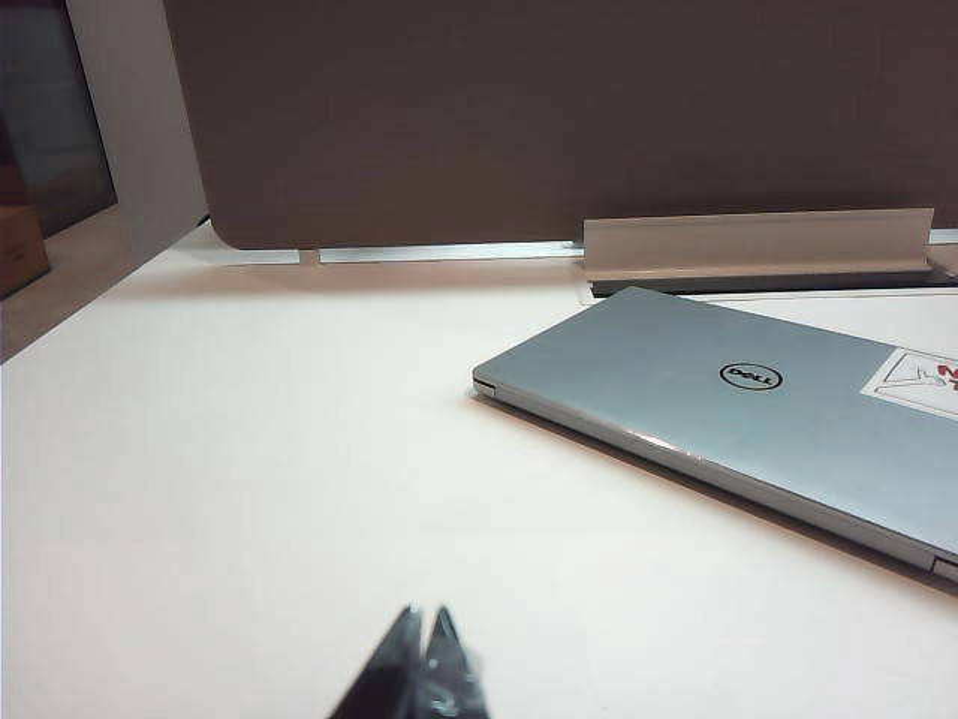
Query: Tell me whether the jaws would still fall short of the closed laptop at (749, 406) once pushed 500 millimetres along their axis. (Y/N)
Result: N
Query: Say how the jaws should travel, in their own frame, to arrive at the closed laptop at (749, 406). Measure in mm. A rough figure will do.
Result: Shift 171 millimetres right, 157 millimetres down and 304 millimetres forward.
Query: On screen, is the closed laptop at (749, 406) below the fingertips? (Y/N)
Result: N.
